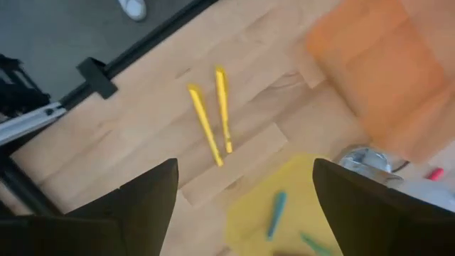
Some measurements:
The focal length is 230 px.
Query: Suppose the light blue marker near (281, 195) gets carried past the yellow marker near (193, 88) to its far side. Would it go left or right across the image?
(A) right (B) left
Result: (B)
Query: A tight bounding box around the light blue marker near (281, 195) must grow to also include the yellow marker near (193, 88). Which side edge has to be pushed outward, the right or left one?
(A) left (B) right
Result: (A)
